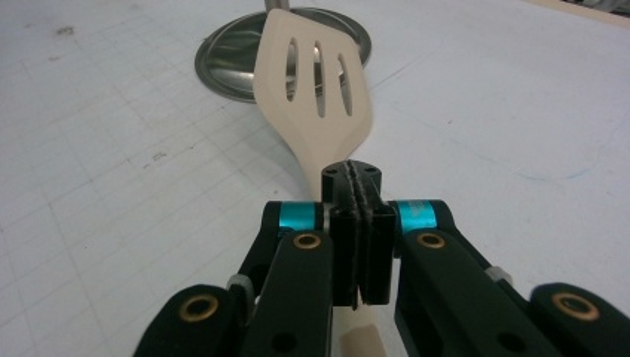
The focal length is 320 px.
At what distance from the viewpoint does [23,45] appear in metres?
0.312

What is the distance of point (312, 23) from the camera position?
212 mm

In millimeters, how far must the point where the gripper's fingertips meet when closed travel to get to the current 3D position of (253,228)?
71

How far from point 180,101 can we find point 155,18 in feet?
0.515

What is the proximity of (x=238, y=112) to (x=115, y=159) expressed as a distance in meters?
0.085

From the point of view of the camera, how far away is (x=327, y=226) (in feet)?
0.256

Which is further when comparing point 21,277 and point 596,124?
point 596,124

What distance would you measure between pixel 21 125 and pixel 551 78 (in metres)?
0.385

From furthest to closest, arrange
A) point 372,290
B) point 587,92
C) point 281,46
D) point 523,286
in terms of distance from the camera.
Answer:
point 587,92, point 281,46, point 523,286, point 372,290

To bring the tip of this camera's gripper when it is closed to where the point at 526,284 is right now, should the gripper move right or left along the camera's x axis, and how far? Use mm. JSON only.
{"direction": "right", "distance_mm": 84}

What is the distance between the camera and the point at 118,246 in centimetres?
16.5

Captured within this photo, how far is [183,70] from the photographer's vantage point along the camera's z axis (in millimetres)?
266

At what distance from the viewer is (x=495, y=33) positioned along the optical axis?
271mm

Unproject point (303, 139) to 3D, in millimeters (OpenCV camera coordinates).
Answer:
(-6, -21, 173)

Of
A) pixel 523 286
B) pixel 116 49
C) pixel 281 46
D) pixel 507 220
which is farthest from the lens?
pixel 116 49

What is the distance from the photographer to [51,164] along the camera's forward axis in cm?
20.6

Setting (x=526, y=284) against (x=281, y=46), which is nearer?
(x=526, y=284)

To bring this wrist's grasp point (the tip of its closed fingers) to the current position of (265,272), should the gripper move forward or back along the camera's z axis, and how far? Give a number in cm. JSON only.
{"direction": "back", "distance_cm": 4.1}

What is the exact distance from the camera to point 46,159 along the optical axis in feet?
0.687

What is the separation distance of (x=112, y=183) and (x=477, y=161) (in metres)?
0.216

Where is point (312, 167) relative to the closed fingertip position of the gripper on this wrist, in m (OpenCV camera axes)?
(-0.010, -0.012, 0.060)

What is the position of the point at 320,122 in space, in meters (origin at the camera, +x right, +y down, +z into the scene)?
(0.003, -0.031, 0.184)

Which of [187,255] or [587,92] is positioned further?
[587,92]

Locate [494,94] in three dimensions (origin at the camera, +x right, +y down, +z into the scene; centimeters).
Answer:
(12.4, -5.8, 22.2)

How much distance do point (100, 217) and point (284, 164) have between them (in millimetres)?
106

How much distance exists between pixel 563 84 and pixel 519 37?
64 millimetres

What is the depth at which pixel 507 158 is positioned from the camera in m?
0.186
